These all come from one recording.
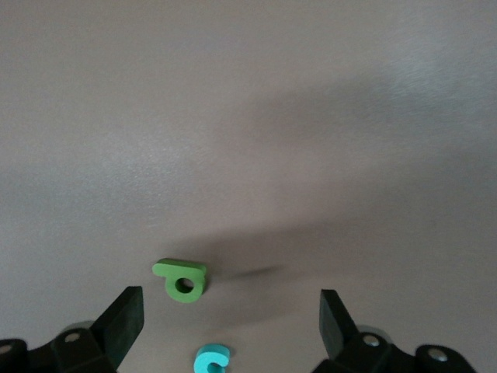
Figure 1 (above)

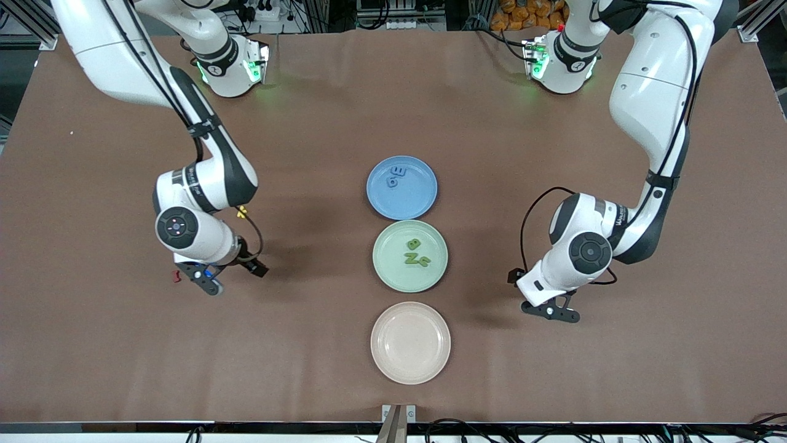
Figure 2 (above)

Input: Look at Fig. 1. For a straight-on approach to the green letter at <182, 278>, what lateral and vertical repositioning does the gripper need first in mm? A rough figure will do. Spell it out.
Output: Thirty-four millimetres left, two millimetres up
